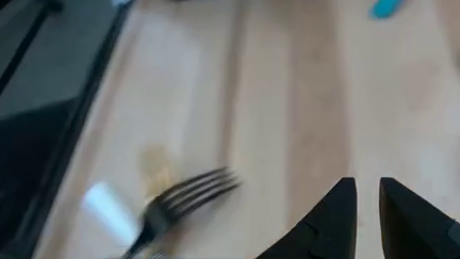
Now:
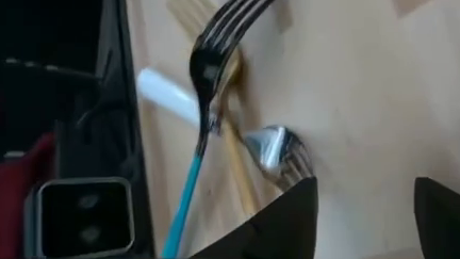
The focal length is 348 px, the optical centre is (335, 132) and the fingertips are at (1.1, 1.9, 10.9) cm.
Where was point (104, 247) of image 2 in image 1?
out of view
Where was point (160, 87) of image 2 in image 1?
[106, 204]
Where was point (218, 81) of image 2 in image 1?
[164, 233]
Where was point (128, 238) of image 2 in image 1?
out of view
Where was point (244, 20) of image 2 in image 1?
[194, 204]
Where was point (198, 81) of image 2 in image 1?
[146, 223]
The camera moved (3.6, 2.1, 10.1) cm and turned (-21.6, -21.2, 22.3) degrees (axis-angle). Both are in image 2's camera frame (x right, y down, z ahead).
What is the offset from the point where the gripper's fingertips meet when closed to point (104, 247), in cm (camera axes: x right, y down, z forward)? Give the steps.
Same point in image 1: out of view, so can't triangulate
Depth by eye ≈ 18.4 cm
Right of the camera ≈ -12.4 cm
Down from the camera ≈ 6.2 cm
Offset = (right, down, depth) - fingertips = (-12.4, 6.2, 18.4) - (1.1, 1.9, 10.9) = (-13.5, 4.3, 7.5) cm
Between the fingers? no
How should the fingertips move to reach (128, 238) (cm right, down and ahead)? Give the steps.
Same point in image 1: out of view, so can't triangulate
Depth by eye ≈ 19.3 cm
Right of the camera = (x - centre x) * depth / focal length = (128 - 335) * 19.3 / 348 = -11.5 cm
Down from the camera = (y - centre y) * depth / focal length = (238 - 132) * 19.3 / 348 = 5.9 cm
Offset = (right, down, depth) - fingertips = (-11.5, 5.9, 19.3) - (1.1, 1.9, 10.9) = (-12.6, 4.0, 8.4) cm
Between the fingers? no
